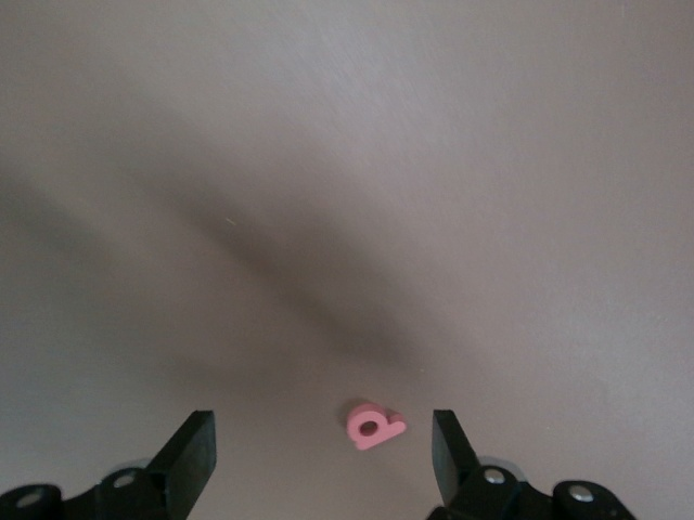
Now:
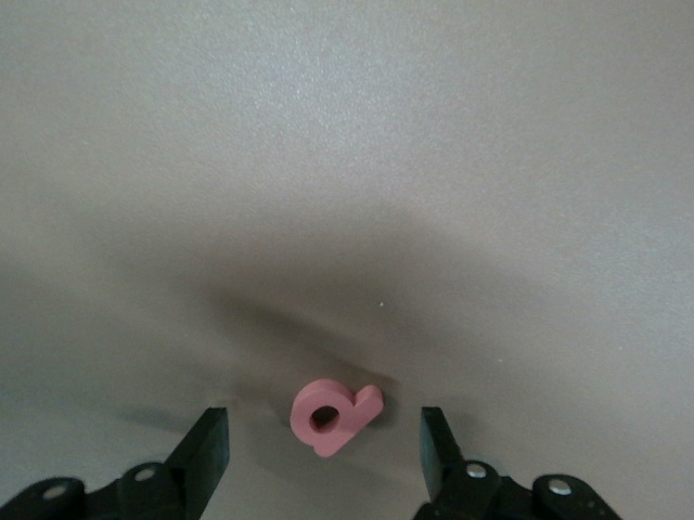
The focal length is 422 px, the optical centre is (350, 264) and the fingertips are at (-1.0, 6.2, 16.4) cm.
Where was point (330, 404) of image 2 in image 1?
[374, 420]
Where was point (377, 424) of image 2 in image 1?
[402, 435]
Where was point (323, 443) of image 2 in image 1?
[364, 441]
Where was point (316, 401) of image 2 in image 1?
[365, 417]
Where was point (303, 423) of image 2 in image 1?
[353, 427]
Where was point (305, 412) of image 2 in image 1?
[356, 422]
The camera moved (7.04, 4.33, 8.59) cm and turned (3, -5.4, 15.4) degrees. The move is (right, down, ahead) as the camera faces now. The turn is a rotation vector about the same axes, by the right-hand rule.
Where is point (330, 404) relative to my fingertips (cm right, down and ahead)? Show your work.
Same point in image 1: (374, 420)
Lens distortion: small
Without the rotation = (374, 420) rotated by (-3, 5.4, -15.4) degrees = (460, 430)
Parallax in x = 460 - 330 = 130 px
Pixels from centre = 460 - 350 = 110 px
Depth = (focal length × move right - pixels from centre × move ahead) / parallax = (422 × 7.04 - 110 × 8.59) / 130 = (2970.88 - 944.9) / 130 = 2025.98 / 130 = 15.6 cm
Right of the camera = (x - centre x) × depth / focal length = (330 - 350) × 15.6 / 422 = -0.7 cm
Down from the camera = (y - centre y) × depth / focal length = (404 - 264) × 15.6 / 422 = 5.2 cm
From the fingertips = (right, down, depth) - fingertips = (-0.7, 5.2, 15.6) - (-1.0, 6.2, 16.4) = (0.3, -1.0, -0.8) cm
Is that point where the fingertips would close? maybe
